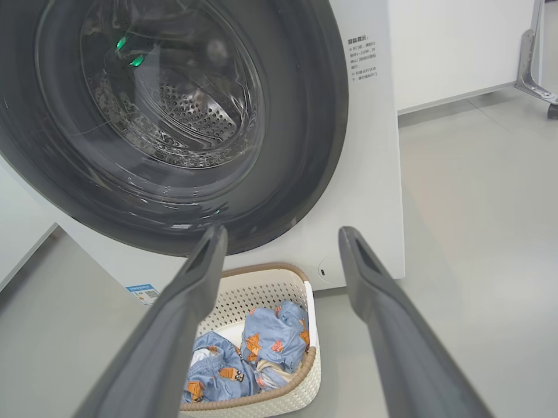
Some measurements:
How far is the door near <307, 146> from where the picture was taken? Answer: 334 mm
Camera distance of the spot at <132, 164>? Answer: 440 mm
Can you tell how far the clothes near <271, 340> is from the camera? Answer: 455 mm
